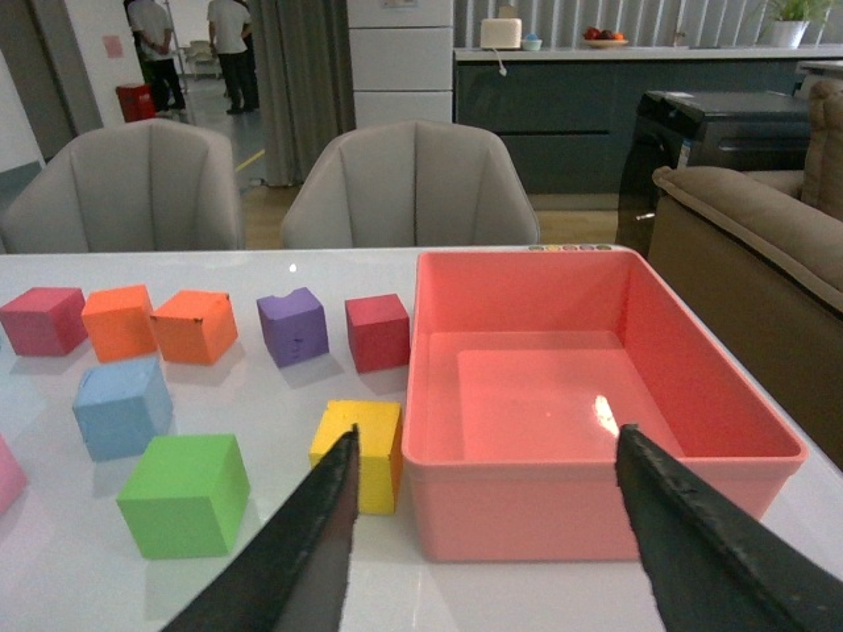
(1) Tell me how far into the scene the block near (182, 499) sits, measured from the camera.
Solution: It's roughly 34.3 cm from the lens.
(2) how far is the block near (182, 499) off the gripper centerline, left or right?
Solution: Best guess: 16.7 cm to the left.
